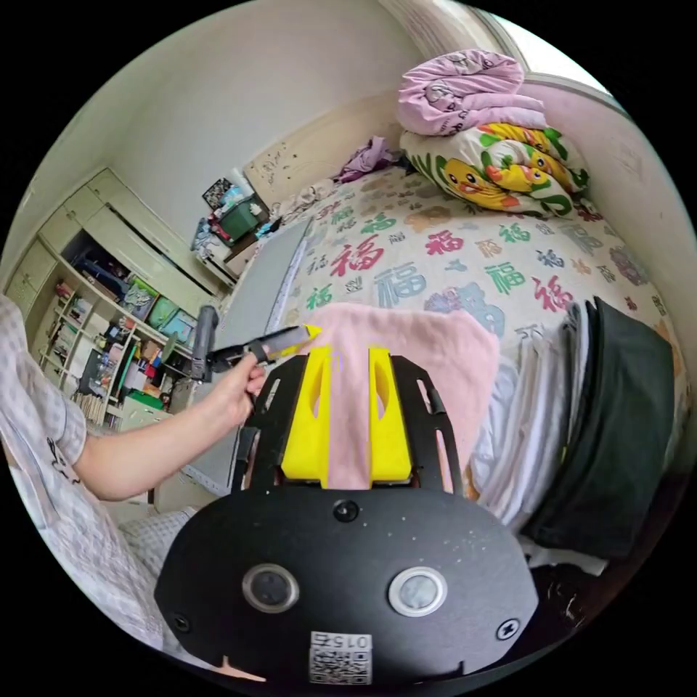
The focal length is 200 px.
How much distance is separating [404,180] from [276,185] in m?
1.639

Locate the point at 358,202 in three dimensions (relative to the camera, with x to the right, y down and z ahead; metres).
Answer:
(0.056, -1.043, 1.171)

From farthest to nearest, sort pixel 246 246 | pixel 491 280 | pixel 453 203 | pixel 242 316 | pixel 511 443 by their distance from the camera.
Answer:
pixel 246 246 > pixel 242 316 > pixel 453 203 > pixel 491 280 > pixel 511 443

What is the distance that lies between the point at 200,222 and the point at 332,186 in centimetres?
190.6

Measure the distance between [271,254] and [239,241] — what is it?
54.67 inches

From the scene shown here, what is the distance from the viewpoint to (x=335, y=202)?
136.2 cm

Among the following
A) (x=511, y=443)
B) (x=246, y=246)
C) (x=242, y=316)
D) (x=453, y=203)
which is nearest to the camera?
(x=511, y=443)

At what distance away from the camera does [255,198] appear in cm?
192.9

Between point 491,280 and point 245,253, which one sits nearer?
point 491,280

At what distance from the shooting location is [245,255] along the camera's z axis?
81.27 inches

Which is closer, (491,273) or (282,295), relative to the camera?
(491,273)

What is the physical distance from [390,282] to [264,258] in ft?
4.008

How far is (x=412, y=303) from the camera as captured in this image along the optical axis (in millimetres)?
596

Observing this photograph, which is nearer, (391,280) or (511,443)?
(511,443)

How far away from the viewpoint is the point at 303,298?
86.7 cm

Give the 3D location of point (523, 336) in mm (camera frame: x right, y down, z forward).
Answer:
(433, -48, 398)

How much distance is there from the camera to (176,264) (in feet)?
7.650

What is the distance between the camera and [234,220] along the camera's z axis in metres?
1.939

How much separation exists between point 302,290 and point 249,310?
39.0cm

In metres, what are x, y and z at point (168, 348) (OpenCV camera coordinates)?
(-2.174, -0.089, 1.861)

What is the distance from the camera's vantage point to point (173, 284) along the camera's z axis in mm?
2364

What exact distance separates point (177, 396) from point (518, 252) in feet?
13.160

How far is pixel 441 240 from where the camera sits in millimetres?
670
